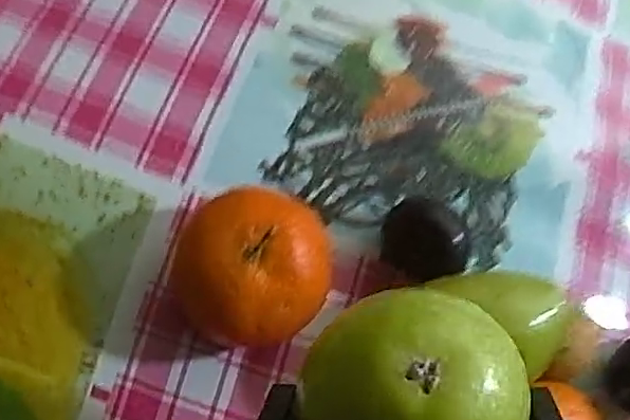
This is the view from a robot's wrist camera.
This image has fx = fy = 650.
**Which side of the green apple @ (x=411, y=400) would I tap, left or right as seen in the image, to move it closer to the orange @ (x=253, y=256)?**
right

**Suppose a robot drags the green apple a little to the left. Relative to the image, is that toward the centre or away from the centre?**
toward the centre

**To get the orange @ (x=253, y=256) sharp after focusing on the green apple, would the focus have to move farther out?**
yes

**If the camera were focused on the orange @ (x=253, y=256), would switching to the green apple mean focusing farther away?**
no

